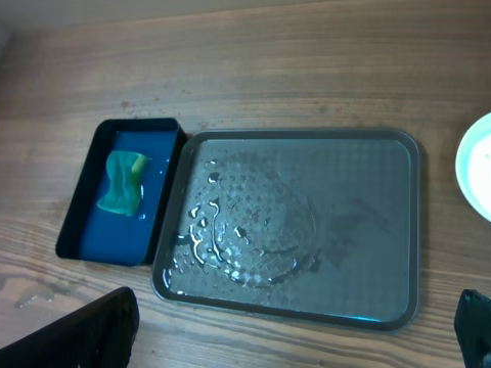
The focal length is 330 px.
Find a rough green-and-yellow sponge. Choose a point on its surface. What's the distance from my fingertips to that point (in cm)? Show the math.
Where the fingertips would meet: pixel (296, 304), depth ≈ 9.5 cm
Rough green-and-yellow sponge: pixel (119, 202), depth ≈ 56.7 cm
Forward = object depth - fingertip depth = 56.7 - 9.5 = 47.2 cm
Right of the fingertips ≈ -30.5 cm
Down from the fingertips ≈ 0.0 cm
Straight-line distance = √(forward² + right² + down²) = √(47.2² + (-30.5)² + 0.0²) = 56.2 cm
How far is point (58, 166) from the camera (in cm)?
68.0
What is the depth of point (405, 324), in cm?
43.0
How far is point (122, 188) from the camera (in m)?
0.577
